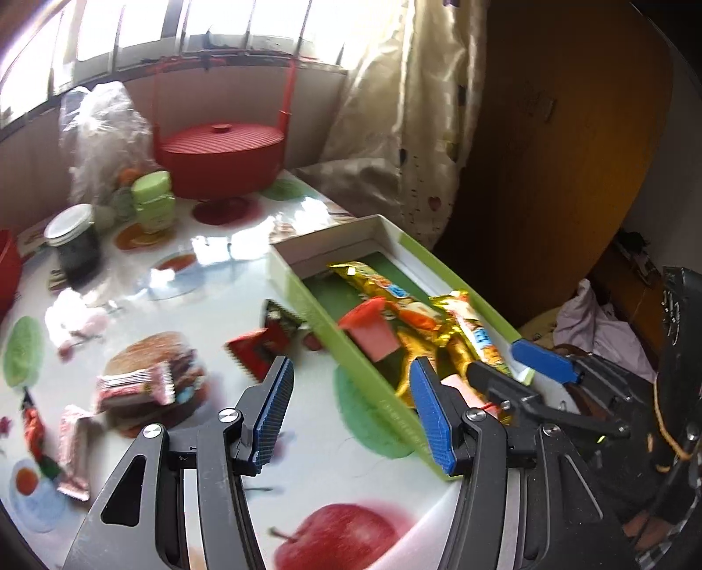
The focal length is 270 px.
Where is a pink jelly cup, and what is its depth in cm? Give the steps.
Pixel: (367, 325)
Edges: (357, 306), (388, 355)
Apparent span = sqrt((388 - 357)^2 + (355 - 306)^2) = 58 px
Physical span ≈ 4.4 cm
Distance = focal length * physical span / apparent span = 270 * 4.4 / 58 = 20.5 cm
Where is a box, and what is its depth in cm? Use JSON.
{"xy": [298, 258], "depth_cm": 26.8}
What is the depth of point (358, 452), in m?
0.163
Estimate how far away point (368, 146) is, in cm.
64.4
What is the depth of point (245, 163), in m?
0.328
